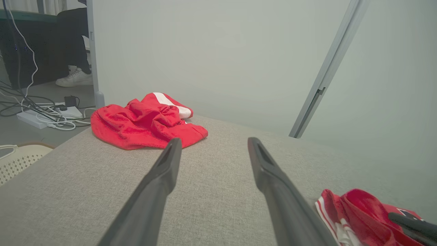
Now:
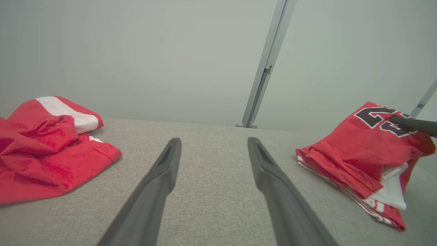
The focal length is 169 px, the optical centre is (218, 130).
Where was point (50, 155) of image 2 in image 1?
[168, 127]
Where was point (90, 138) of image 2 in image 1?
[185, 122]
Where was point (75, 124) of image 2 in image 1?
[179, 112]
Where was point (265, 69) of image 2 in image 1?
[318, 90]
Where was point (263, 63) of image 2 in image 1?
[317, 84]
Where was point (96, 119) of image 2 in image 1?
[190, 111]
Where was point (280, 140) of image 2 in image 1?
[324, 151]
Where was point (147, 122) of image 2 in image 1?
[217, 120]
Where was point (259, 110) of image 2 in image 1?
[307, 127]
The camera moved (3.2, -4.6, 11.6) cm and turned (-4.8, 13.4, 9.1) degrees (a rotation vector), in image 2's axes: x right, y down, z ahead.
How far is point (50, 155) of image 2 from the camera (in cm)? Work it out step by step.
Match in image 1: (168, 127)
Lens distortion: too large to triangulate
Depth ≈ 21.3 cm
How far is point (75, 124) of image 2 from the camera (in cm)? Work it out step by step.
Match in image 1: (179, 112)
Lens distortion: too large to triangulate
Depth ≈ 26.7 cm
